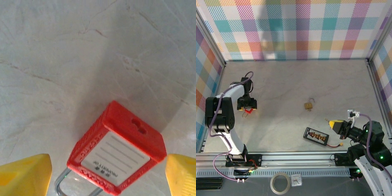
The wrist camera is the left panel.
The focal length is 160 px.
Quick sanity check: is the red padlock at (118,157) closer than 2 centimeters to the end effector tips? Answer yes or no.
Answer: Yes.
